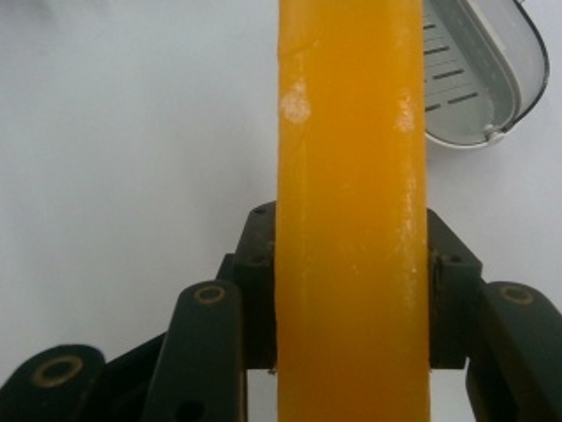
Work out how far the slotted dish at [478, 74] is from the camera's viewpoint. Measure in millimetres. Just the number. 202
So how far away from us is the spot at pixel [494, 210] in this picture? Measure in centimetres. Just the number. 22.4
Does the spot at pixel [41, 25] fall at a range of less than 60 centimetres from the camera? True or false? True
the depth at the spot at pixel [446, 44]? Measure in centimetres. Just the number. 21.0
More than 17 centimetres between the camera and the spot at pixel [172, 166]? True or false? True
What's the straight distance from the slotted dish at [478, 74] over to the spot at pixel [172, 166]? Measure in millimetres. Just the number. 182
